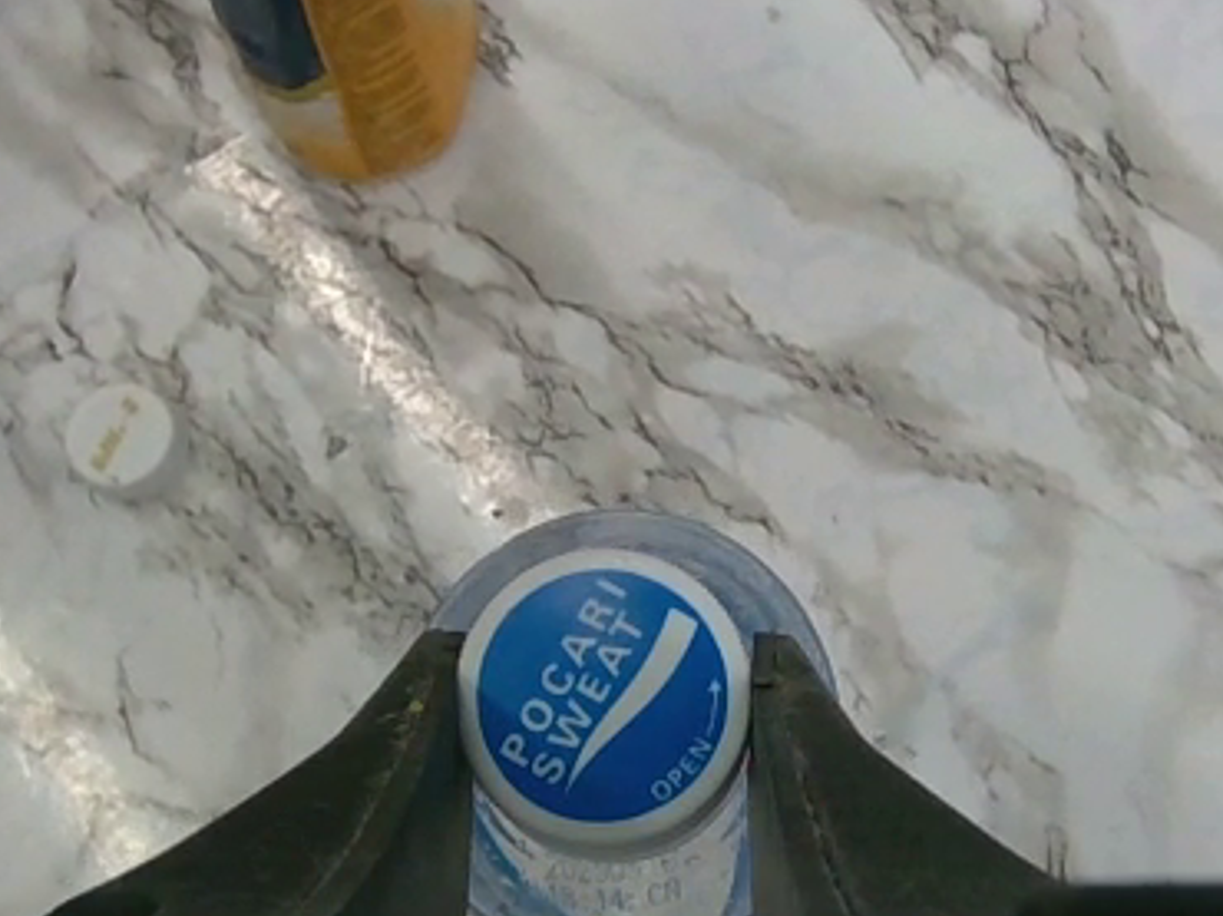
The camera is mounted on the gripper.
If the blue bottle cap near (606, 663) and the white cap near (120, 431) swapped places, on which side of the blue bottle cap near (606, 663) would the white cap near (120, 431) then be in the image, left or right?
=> Right.
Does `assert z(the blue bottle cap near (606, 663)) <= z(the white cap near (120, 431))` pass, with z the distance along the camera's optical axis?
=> Yes.
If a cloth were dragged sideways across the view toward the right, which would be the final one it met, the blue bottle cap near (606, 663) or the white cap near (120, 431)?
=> The blue bottle cap.
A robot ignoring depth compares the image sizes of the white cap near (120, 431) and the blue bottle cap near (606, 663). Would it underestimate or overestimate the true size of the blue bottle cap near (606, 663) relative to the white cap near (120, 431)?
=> Overestimate.
